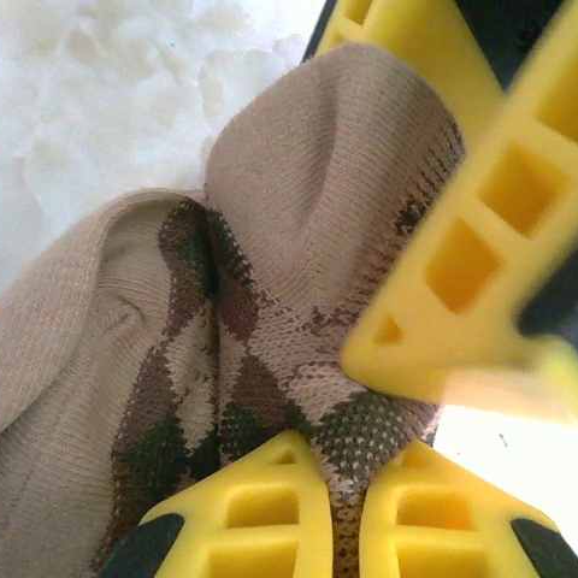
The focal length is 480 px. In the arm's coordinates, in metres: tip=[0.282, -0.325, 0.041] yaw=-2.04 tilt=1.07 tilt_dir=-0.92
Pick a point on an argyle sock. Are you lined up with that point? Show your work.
Argyle sock: pixel (265, 363)
Where the gripper would land if lowered vertically: (345, 465)
Error right in the picture ~ -0.022 m
Error up in the picture ~ 0.016 m
Picture right, in the arm's axes = (cos(yaw), sin(yaw)) = (cos(-2.04), sin(-2.04)) = (-0.452, -0.892)
Picture up, in the arm's axes = (-sin(yaw), cos(yaw)) = (0.892, -0.452)
Move = error right * picture right + error up * picture up = -0.022 * (-0.452, -0.892) + 0.016 * (0.892, -0.452) = (0.024, 0.012) m
New position = tip + move = (0.282, -0.325) + (0.024, 0.012) = (0.306, -0.313) m
Distance to move = sqrt(0.024**2 + 0.012**2) = 0.027 m
Lined up (within 0.02 m)? 0.027 >= 0.02, so no
